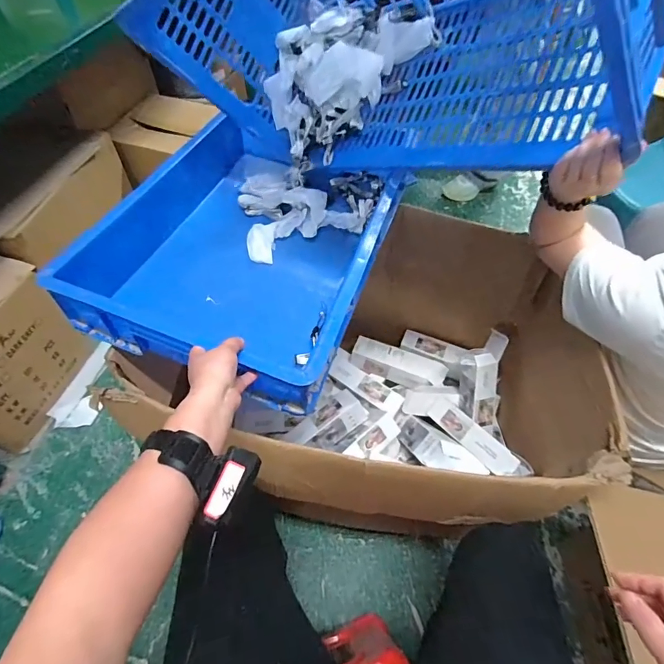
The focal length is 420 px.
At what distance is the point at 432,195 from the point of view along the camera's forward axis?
1766mm

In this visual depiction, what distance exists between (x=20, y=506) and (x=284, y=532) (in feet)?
2.31

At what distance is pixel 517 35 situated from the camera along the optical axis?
0.61m

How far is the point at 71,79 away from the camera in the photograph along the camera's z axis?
123.1cm

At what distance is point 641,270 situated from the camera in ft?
1.97

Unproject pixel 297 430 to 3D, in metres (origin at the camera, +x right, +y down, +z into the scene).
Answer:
(-0.081, 0.221, 0.964)

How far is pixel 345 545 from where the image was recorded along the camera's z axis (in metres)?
1.04

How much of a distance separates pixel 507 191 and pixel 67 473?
1842 millimetres

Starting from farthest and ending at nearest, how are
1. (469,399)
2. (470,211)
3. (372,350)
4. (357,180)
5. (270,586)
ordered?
(470,211)
(372,350)
(469,399)
(357,180)
(270,586)

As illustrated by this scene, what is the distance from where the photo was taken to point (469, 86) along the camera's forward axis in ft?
2.12

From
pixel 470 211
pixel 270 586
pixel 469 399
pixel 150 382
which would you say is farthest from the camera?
pixel 470 211

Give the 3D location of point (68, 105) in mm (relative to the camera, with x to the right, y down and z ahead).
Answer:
(-855, -733, 1254)

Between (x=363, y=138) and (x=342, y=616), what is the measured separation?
0.99 m

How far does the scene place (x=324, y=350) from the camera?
20.63 inches

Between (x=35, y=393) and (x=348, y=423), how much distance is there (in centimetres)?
88.4

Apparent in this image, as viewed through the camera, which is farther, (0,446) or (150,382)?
(0,446)

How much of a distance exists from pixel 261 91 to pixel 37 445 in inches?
43.67

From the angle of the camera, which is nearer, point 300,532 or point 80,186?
point 300,532

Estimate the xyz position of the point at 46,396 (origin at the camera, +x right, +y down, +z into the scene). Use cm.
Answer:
(-83.1, 18.6, 117.0)

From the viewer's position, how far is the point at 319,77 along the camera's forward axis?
29.00 inches

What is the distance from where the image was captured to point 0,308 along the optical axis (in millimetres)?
946

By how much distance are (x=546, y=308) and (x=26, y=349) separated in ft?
4.07

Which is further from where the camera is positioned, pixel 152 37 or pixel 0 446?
pixel 0 446
